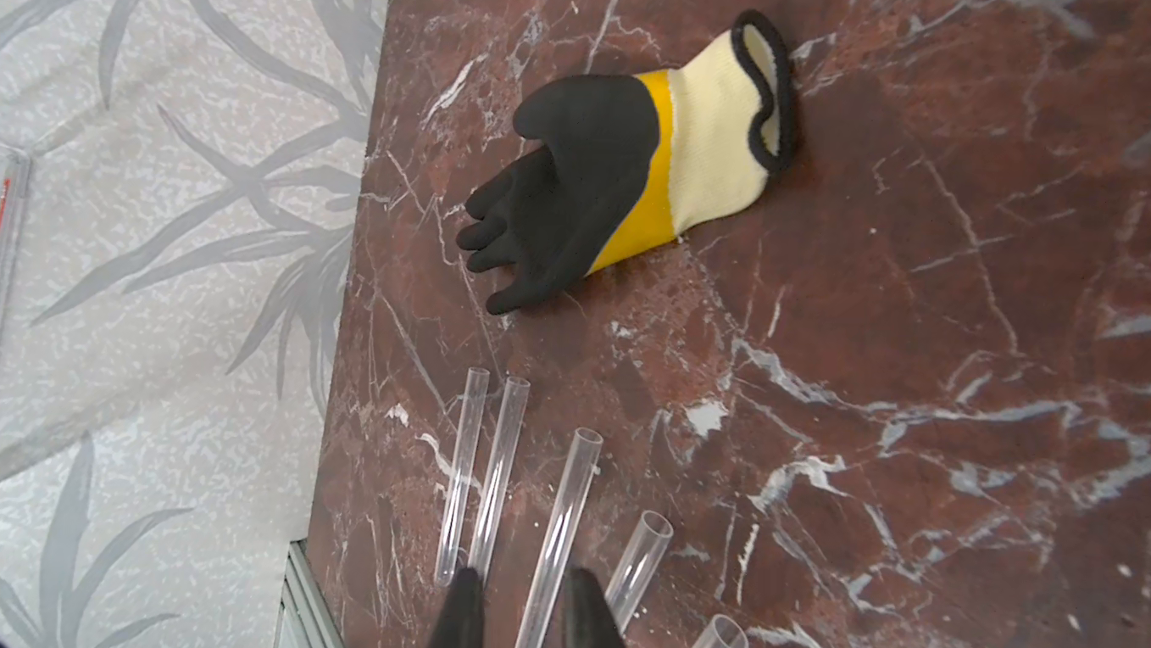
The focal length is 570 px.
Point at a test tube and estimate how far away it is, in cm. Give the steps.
Location: (479, 373)
Edge pixels: (442, 585), (478, 368)
Apparent size = sqrt((478 - 442)^2 + (585 - 368)^2) = 220 px
Actual size ≈ 15.1 cm
Depth = focal length * actual size / apparent size = 570 * 15.1 / 220 = 39.1 cm
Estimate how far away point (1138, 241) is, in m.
0.152
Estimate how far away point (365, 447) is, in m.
0.584
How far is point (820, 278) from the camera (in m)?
0.222
